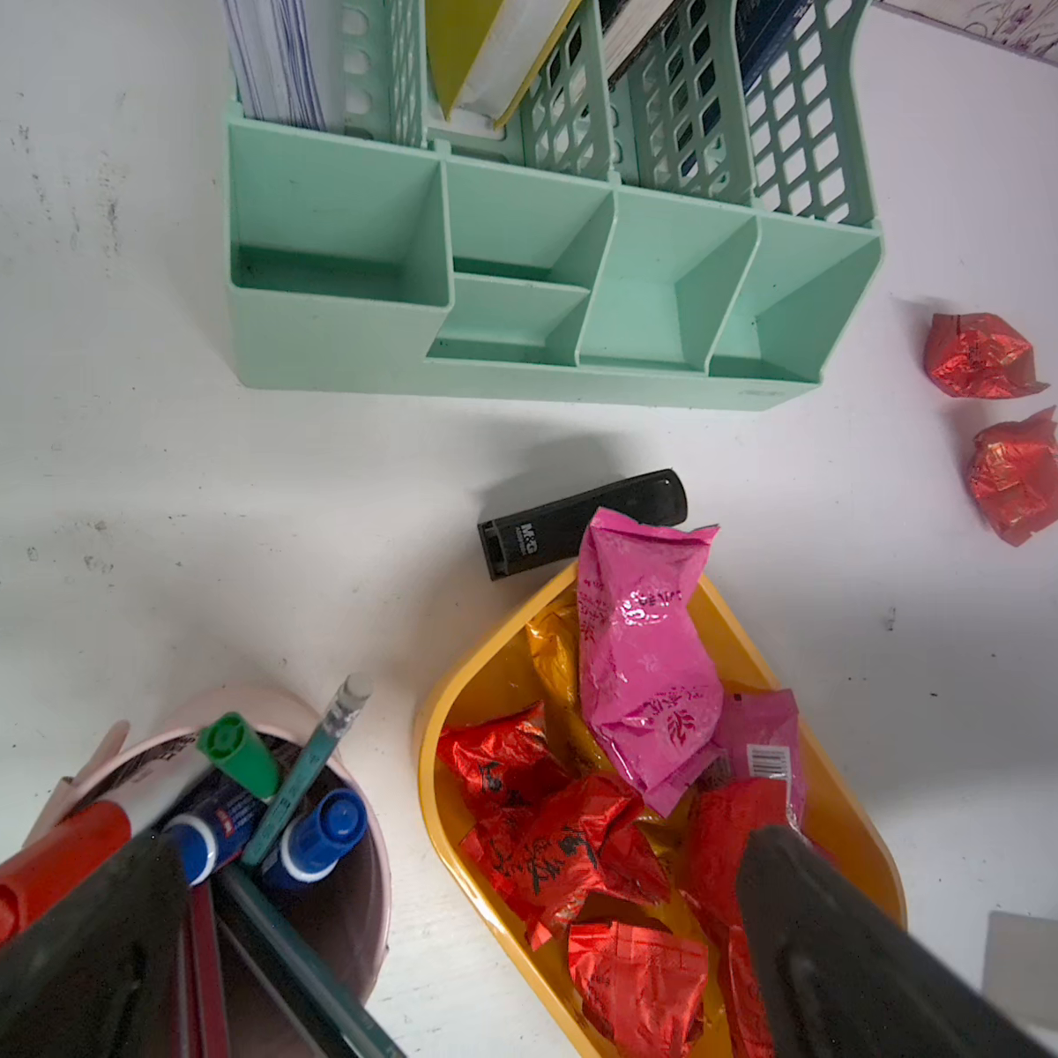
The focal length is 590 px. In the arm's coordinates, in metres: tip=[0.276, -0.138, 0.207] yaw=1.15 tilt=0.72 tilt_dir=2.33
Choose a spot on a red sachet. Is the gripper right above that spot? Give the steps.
Red sachet: at (637, 972)
Where the gripper would land: (336, 714)
Gap right in the picture ≈ 0.114 m
Gap up in the picture ≈ -0.090 m
Picture right, in the arm's axes = (cos(yaw), sin(yaw)) = (cos(1.15), sin(1.15)) = (0.408, 0.913)
Picture up, in the arm's axes = (-sin(yaw), cos(yaw)) = (-0.913, 0.408)
Move = gap right × picture right + gap up × picture up = 0.114 × (0.408, 0.913) + (-0.090) × (-0.913, 0.408) = (0.129, 0.067) m
New position = tip + move = (0.276, -0.138) + (0.129, 0.067) = (0.405, -0.071) m
Distance to move = √(0.129² + 0.067²) = 0.145 m
Lined up (within 0.02 m)? 0.145 ≥ 0.02, so no
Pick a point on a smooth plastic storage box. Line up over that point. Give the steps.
Smooth plastic storage box: at (637, 251)
Where the gripper would land: (336, 714)
Gap right in the picture ≈ 0.144 m
Gap up in the picture ≈ 0.220 m
Picture right, in the arm's axes = (cos(yaw), sin(yaw)) = (cos(1.15), sin(1.15)) = (0.408, 0.913)
Picture up, in the arm's axes = (-sin(yaw), cos(yaw)) = (-0.913, 0.408)
Move = gap right × picture right + gap up × picture up = 0.144 × (0.408, 0.913) + 0.220 × (-0.913, 0.408) = (-0.142, 0.221) m
New position = tip + move = (0.276, -0.138) + (-0.142, 0.221) = (0.134, 0.083) m
Distance to move = √((-0.142)² + 0.221²) = 0.263 m
Already lined up (within 0.02 m)? 0.263 ≥ 0.02, so no
